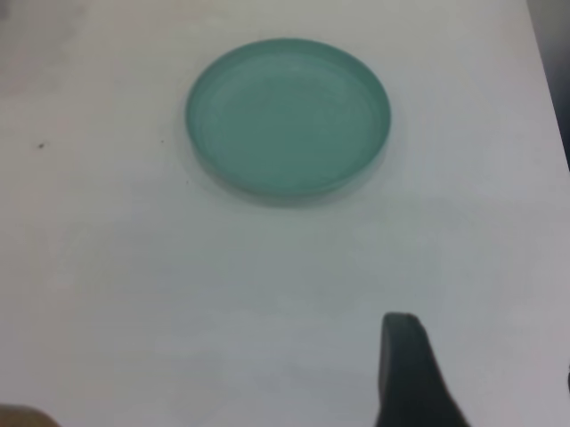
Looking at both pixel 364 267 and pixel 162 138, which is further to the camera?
pixel 162 138

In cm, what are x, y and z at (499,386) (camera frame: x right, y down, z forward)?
(16.8, 13.0, 42.0)

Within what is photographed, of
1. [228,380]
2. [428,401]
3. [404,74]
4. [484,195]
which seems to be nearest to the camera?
[428,401]

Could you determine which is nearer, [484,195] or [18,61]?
[484,195]

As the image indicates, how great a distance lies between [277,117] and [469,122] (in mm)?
196

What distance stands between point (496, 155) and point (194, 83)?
0.31 m

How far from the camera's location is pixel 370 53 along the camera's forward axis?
60.4cm

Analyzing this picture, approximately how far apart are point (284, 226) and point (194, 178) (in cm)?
10.0

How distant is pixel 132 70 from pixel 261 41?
143 mm

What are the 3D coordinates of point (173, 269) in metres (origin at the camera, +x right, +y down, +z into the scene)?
(-0.092, 0.044, 0.468)

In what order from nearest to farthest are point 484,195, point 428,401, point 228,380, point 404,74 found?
1. point 428,401
2. point 228,380
3. point 484,195
4. point 404,74

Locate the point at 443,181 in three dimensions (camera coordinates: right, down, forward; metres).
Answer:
(0.156, -0.035, 0.517)

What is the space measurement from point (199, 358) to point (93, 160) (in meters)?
0.23

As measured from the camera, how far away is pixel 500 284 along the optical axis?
0.46 meters

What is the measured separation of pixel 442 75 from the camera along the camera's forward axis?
1.931 ft

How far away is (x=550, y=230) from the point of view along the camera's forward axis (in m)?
0.49

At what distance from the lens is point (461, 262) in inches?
18.63

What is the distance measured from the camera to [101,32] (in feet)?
2.03

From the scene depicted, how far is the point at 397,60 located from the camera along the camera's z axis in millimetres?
599

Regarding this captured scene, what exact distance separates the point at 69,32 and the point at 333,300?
0.43 metres

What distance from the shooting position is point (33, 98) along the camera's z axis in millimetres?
566

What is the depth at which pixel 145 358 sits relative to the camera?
42.9cm

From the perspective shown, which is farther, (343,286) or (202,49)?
(202,49)
